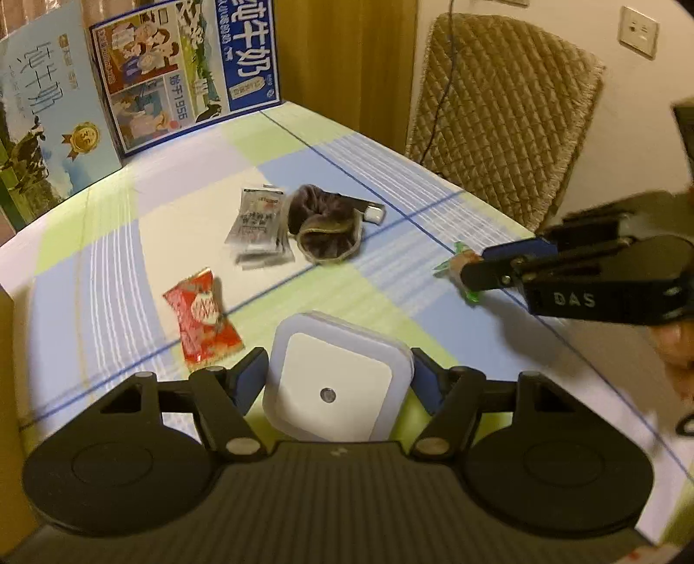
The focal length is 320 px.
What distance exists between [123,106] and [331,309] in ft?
1.424

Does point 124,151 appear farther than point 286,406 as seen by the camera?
Yes

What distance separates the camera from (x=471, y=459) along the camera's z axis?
5.3 centimetres

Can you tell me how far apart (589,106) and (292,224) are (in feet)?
2.019

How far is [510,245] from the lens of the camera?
18.7cm

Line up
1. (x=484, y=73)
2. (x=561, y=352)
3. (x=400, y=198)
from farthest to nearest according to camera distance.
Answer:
(x=484, y=73) → (x=400, y=198) → (x=561, y=352)

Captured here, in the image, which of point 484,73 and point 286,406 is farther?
point 484,73

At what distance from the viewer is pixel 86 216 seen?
30.5cm

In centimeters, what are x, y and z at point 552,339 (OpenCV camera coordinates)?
(15.6, 4.7, 19.7)

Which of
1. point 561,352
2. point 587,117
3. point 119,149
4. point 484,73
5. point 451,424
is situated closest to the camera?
point 451,424

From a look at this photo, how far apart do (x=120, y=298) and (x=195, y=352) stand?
3.86 inches

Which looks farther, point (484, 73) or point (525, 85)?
point (484, 73)

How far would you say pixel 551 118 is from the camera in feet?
1.625

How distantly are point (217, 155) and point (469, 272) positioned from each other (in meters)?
0.337

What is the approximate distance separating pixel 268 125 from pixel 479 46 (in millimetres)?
518

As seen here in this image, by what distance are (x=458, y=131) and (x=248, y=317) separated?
27.81 inches

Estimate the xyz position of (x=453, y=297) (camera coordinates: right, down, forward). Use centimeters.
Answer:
(8.4, 1.6, 22.7)

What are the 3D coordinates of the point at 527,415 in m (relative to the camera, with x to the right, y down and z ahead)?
(0.046, 0.035, 0.065)

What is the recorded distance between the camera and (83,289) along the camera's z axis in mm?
230

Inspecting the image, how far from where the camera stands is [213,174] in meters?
0.346

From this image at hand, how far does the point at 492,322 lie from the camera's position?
8.26 inches

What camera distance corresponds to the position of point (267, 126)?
435 mm

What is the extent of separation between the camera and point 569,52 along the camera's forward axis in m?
0.389
